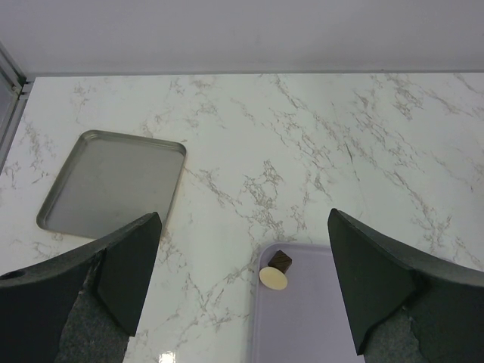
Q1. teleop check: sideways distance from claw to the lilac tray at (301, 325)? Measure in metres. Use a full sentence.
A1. The left/right displacement of the lilac tray at (301, 325) relative to the tool tip is 0.074 m to the right.

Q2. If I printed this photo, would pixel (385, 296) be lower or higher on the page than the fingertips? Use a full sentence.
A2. Pixel (385, 296) is lower in the photo.

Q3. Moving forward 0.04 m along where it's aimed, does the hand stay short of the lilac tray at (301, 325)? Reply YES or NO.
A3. NO

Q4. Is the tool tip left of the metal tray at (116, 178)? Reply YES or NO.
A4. NO

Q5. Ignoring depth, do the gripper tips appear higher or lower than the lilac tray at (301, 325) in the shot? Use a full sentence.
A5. In the shot, the gripper tips appear higher than the lilac tray at (301, 325).

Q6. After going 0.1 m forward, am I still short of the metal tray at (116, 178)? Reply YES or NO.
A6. YES

